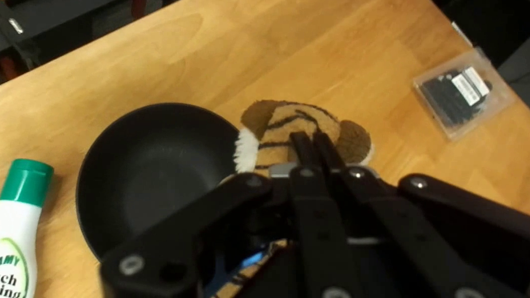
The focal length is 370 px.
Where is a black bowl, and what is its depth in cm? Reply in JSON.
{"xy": [157, 161], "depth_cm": 39.3}
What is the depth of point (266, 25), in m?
0.530
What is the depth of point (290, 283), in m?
0.081
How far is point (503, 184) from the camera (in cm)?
57.4
